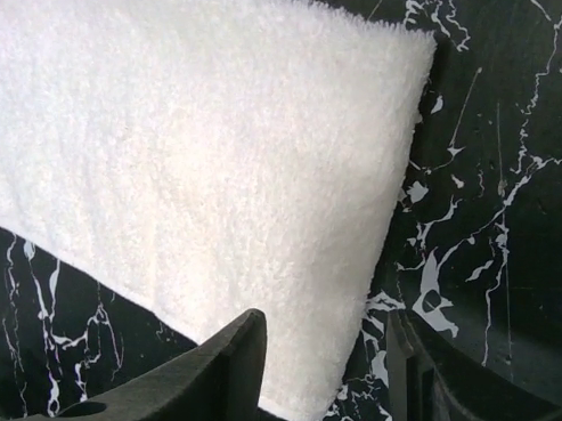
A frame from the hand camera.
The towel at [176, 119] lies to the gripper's left.
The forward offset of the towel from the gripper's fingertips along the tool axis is 0.096 m.
